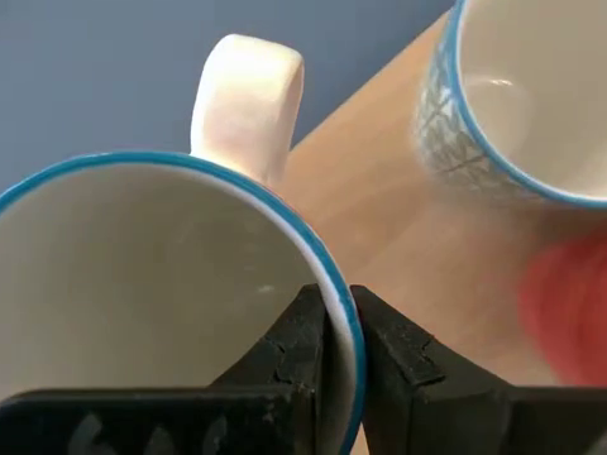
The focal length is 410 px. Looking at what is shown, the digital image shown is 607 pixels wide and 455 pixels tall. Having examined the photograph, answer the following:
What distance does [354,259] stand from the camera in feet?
0.76

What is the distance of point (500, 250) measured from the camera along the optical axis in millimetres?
226

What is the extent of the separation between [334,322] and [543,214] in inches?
7.62

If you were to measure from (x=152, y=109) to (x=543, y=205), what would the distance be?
0.841 ft

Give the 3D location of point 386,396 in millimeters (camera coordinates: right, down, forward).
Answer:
(14, 28, 68)

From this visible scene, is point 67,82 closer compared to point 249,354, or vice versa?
point 249,354

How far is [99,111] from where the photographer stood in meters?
0.29

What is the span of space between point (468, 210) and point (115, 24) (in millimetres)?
271

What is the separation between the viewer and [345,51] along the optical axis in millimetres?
280

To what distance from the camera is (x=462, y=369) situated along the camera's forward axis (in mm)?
63

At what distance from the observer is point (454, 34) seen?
0.12 m

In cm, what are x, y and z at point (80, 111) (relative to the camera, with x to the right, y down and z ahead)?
(-16.0, -8.3, 29.0)

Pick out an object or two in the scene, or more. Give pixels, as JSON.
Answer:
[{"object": "handle", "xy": [251, 87]}, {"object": "blue-rimmed white mug", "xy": [559, 103]}]

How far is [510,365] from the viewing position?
0.731ft

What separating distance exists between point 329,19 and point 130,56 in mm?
142

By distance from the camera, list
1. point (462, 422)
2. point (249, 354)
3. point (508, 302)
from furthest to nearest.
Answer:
point (508, 302)
point (249, 354)
point (462, 422)

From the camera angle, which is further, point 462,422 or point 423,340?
point 423,340

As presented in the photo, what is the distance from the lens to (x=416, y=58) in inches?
9.20
